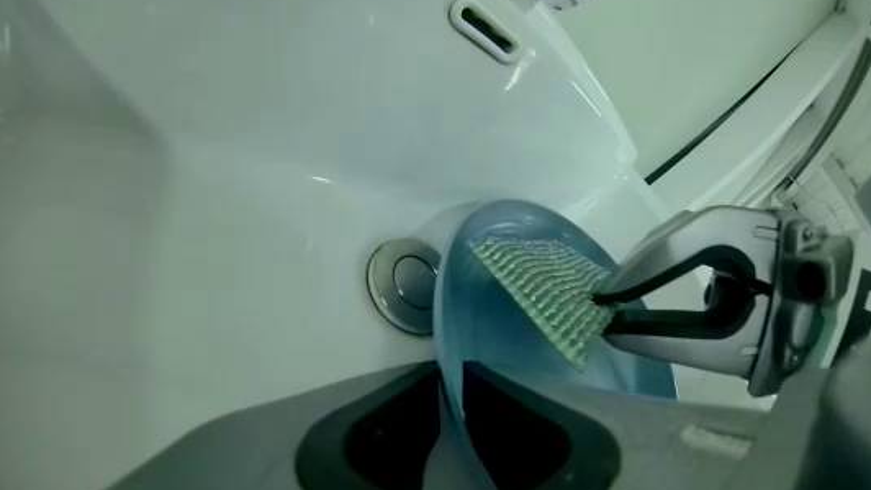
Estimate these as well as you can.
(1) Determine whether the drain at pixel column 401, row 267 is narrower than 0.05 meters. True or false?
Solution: True.
